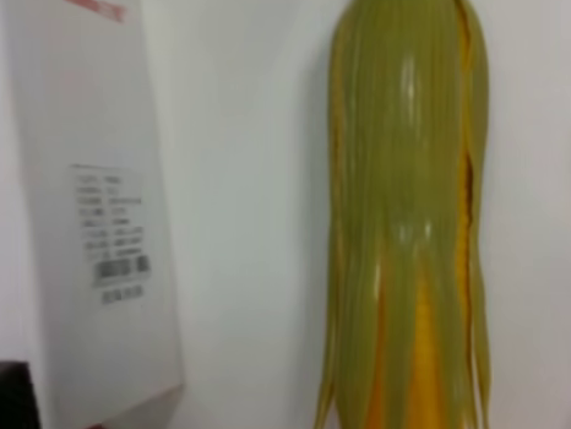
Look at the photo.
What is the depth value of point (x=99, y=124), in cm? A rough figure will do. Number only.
22

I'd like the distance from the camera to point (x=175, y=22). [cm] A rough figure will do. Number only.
25

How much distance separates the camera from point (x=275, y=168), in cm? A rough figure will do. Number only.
24

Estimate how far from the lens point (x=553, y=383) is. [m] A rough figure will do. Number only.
0.21

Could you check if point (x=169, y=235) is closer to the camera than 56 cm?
yes

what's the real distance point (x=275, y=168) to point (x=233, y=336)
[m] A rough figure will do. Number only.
0.06

